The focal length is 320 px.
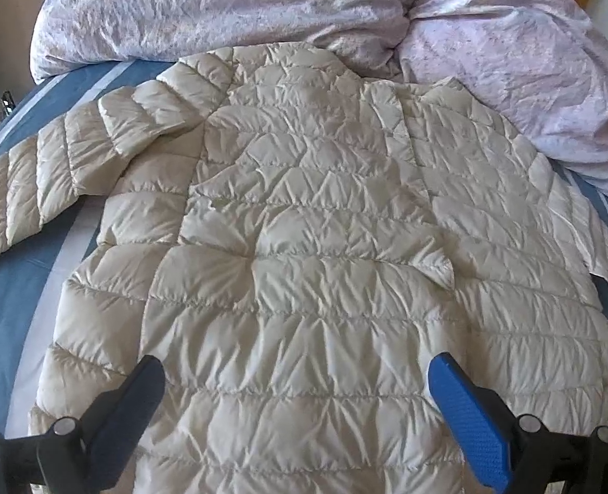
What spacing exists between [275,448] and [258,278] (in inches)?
4.17

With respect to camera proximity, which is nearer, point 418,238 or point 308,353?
point 308,353

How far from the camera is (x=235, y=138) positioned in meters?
0.290

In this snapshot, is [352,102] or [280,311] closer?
[280,311]

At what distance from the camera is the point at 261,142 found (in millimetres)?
289

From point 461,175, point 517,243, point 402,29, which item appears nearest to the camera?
point 517,243

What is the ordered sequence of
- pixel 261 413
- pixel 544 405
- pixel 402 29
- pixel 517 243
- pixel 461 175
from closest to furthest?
pixel 261 413 → pixel 544 405 → pixel 517 243 → pixel 461 175 → pixel 402 29

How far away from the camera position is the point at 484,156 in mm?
363

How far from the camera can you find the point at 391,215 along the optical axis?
0.842ft

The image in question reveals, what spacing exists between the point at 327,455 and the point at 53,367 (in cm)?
18.2

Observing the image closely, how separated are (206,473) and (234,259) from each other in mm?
139

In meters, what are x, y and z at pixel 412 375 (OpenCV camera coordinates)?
(0.068, 0.079, 0.180)

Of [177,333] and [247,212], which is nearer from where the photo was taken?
[177,333]

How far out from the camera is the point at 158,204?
0.748ft

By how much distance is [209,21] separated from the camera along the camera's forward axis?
376 mm

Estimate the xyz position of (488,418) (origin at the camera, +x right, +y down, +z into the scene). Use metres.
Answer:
(0.051, 0.046, 0.068)

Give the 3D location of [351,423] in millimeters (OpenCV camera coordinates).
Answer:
(28, 101, 163)

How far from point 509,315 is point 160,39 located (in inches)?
21.74

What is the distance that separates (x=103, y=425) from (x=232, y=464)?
0.371ft

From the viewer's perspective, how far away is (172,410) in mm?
159

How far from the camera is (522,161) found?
15.10 inches

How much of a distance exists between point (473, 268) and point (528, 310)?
0.066m

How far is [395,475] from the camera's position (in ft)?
0.498
